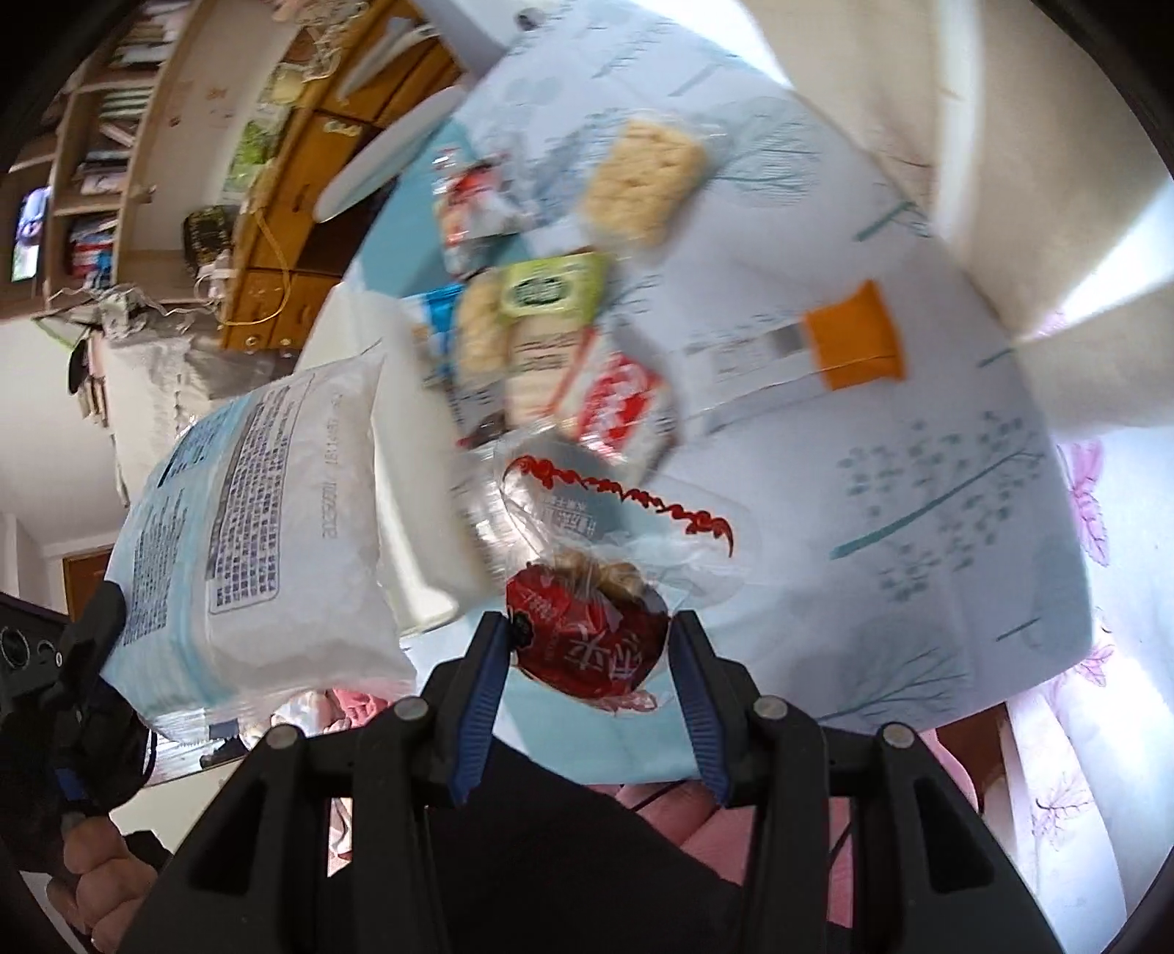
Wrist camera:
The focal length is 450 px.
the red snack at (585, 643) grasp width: 4.0 centimetres
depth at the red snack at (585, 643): 10.9 centimetres
